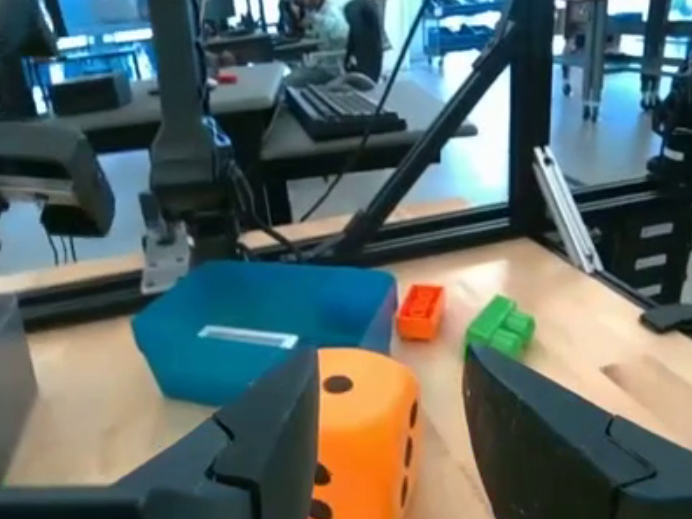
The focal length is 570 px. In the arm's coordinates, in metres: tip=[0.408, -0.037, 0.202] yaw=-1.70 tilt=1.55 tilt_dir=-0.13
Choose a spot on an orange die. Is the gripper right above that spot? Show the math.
Orange die: pixel (364, 442)
Spot straight below the gripper: below the picture
Offset right in the picture: about -0.010 m
Offset up in the picture: about 0.134 m
Picture right, in the arm's axes = (cos(yaw), sin(yaw)) = (cos(-1.70), sin(-1.70)) = (-0.129, -0.992)
Picture up, in the arm's axes = (-sin(yaw), cos(yaw)) = (0.992, -0.129)
Move = offset right * picture right + offset up * picture up = -0.010 * (-0.129, -0.992) + 0.134 * (0.992, -0.129) = (0.134, -0.007) m
Target = tip + move = (0.408, -0.037) + (0.134, -0.007) = (0.542, -0.044) m
Length of the move = sqrt(0.134^2 + (-0.007)^2) = 0.134 m
Lined up (within 0.02 m)? 0.134 >= 0.02, so no
